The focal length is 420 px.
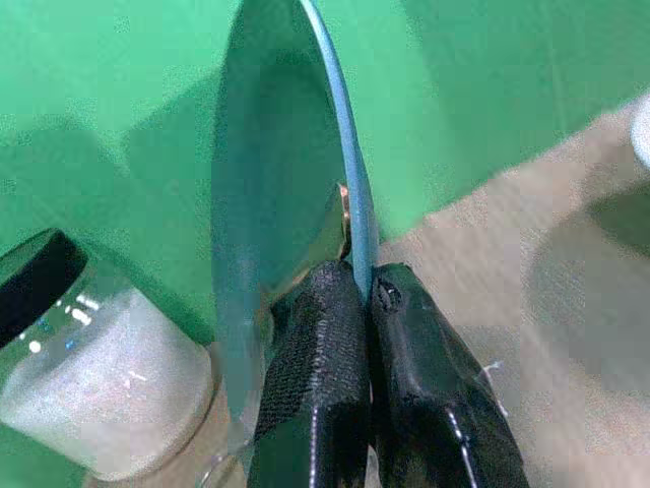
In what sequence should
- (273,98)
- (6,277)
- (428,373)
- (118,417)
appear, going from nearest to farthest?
(428,373) → (273,98) → (6,277) → (118,417)

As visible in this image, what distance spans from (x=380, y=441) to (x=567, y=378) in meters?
0.172

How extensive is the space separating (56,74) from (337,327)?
276 mm

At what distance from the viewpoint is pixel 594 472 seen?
0.550 ft

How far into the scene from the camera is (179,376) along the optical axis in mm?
292

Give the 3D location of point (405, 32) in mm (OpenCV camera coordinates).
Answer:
(51, -140, 271)

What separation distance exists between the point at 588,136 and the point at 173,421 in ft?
1.209

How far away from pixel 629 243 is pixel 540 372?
92mm

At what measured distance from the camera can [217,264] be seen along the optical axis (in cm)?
25.2

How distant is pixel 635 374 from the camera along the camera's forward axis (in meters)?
0.184

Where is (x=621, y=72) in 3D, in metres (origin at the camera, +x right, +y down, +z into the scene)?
(0.218, -0.127, 0.304)

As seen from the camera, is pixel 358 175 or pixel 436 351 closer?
pixel 436 351

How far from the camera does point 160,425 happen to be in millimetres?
279

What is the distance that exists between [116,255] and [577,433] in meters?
0.313

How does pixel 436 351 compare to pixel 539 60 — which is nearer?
pixel 436 351

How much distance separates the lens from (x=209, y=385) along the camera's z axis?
31.3cm

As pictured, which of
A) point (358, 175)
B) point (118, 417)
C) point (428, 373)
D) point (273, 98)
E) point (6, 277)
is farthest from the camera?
point (118, 417)

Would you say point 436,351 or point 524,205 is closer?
point 436,351

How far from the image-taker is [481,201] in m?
0.319

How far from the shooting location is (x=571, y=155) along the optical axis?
12.02 inches

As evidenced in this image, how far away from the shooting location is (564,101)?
1.012 ft

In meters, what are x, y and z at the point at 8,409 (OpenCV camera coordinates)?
(-0.189, 0.098, 0.242)

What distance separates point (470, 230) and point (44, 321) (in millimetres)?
281
